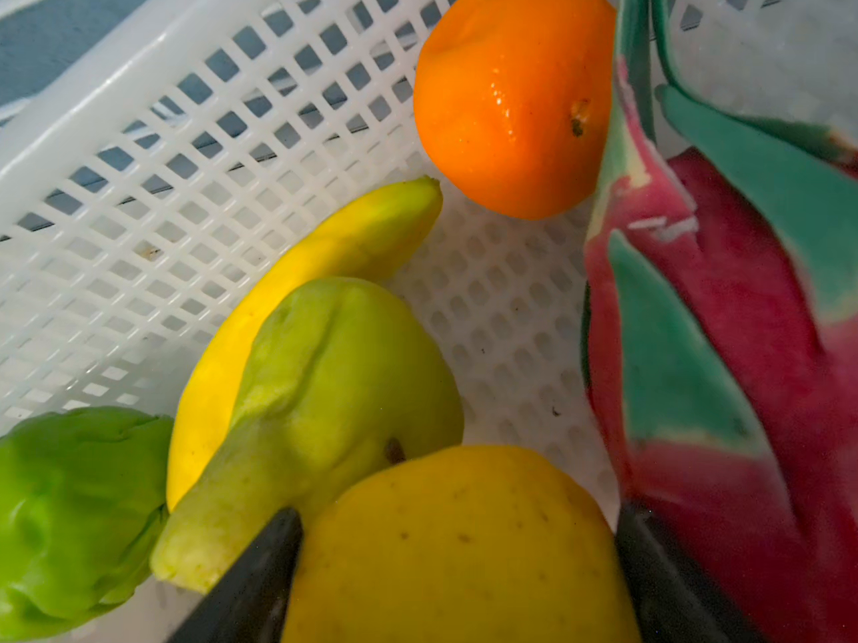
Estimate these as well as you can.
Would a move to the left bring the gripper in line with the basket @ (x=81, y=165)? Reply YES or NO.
YES
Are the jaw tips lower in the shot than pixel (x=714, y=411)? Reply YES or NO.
YES.
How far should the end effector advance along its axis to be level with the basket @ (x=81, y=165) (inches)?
The basket @ (x=81, y=165): 3.0 in.
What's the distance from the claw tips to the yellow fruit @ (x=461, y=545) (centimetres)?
1.9 cm in a straight line.
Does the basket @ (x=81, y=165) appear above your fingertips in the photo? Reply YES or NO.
YES.
